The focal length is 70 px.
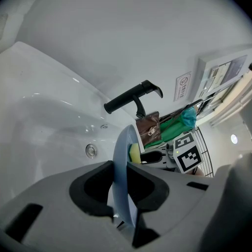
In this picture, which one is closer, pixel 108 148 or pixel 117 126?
pixel 117 126

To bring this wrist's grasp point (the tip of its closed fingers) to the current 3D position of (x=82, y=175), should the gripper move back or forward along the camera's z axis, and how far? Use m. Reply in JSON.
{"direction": "back", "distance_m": 0.058}

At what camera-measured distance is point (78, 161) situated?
8.15 inches

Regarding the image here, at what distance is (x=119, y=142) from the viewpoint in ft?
0.356

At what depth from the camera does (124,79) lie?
280 millimetres

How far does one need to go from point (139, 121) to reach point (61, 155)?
56.3 cm

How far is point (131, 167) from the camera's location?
0.272ft

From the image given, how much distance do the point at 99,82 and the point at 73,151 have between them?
0.272m

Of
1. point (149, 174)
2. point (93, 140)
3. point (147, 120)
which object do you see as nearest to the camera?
point (149, 174)

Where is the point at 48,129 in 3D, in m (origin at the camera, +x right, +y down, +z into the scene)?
(-0.216, 0.010, 0.145)

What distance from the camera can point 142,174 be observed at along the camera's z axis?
6.7 cm

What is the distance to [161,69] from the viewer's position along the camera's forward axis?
273 mm

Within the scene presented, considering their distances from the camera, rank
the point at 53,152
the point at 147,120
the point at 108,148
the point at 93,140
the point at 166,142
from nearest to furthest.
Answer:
the point at 53,152, the point at 93,140, the point at 108,148, the point at 147,120, the point at 166,142

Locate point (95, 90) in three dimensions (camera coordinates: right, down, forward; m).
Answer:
(-0.107, -0.130, 0.239)

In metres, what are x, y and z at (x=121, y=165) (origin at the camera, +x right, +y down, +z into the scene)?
(-0.005, 0.052, 0.092)

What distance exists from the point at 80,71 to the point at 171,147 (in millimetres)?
378

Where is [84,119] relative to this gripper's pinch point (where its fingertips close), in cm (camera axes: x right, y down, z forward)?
(-11.9, -7.1, 8.7)

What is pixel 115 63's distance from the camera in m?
0.209

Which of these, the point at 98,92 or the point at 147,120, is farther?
the point at 147,120

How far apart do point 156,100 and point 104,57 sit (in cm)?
40.6

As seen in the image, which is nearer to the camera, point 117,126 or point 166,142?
point 117,126

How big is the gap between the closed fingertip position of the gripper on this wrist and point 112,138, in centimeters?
30.0

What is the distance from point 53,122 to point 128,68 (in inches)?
12.10

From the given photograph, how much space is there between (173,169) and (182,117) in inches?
28.85

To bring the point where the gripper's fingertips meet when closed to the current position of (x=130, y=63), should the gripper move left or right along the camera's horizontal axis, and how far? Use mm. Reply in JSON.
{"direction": "right", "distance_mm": 28}

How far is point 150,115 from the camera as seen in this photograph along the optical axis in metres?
0.610

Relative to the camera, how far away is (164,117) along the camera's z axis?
2.266ft
